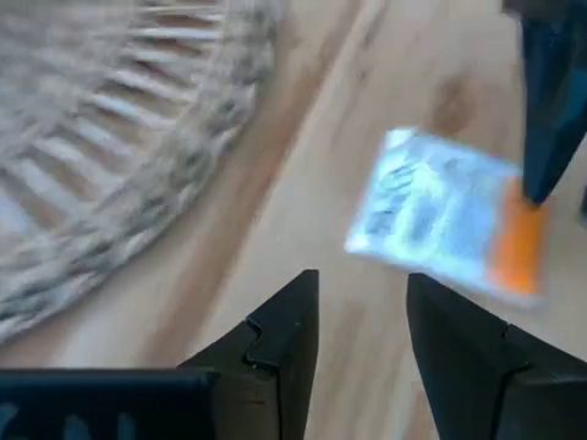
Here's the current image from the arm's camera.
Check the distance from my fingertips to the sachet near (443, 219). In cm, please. around 8.1cm
